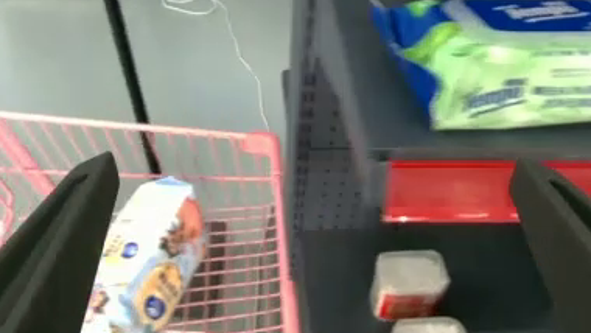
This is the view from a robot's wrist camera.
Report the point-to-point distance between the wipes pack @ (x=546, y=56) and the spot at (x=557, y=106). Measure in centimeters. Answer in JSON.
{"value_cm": 4}
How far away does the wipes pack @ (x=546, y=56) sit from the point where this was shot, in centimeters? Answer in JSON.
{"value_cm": 31}
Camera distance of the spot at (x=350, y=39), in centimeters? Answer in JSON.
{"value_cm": 41}
